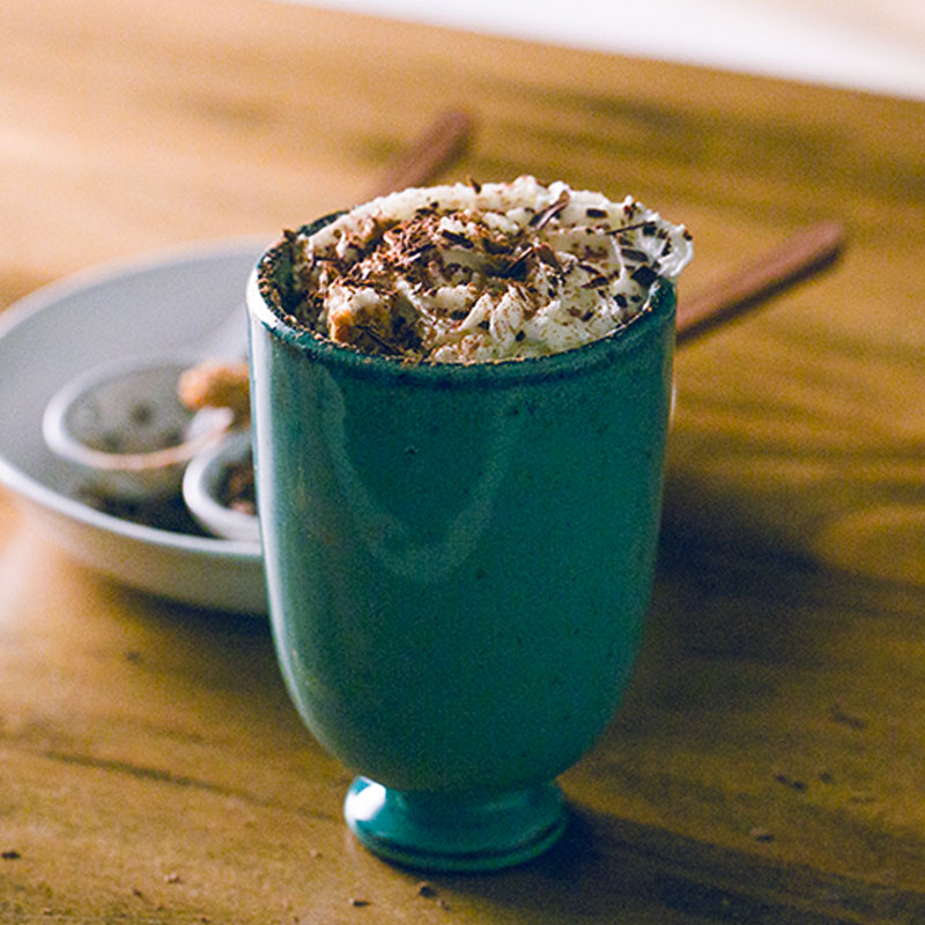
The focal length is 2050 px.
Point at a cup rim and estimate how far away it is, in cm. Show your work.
Pixel: (434, 368)
Edge pixels: (253, 319), (673, 323)
Size in pixels = sqrt((673 - 253)^2 + (323 - 319)^2) = 420 px
True size: about 8.0 cm
Depth = focal length * true size / size in pixels = 2050 * 8.0 / 420 = 39.0 cm
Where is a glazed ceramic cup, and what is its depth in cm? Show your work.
Pixel: (456, 568)
Edge pixels: (451, 369), (465, 868)
Size in pixels = sqrt((465 - 451)^2 + (868 - 369)^2) = 499 px
True size: about 10.0 cm
Depth = focal length * true size / size in pixels = 2050 * 10.0 / 499 = 41.1 cm
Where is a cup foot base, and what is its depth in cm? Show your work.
Pixel: (454, 826)
Edge pixels: (348, 823), (563, 828)
Size in pixels = sqrt((563 - 348)^2 + (828 - 823)^2) = 215 px
True size: about 4.9 cm
Depth = focal length * true size / size in pixels = 2050 * 4.9 / 215 = 46.7 cm
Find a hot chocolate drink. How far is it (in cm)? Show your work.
Pixel: (481, 271)
Edge pixels: (294, 285), (689, 253)
Size in pixels = sqrt((689 - 294)^2 + (285 - 253)^2) = 396 px
True size: about 8.1 cm
Depth = focal length * true size / size in pixels = 2050 * 8.1 / 396 = 41.9 cm
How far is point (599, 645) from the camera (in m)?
0.426
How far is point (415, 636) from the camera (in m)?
0.414
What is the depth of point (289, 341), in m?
0.393
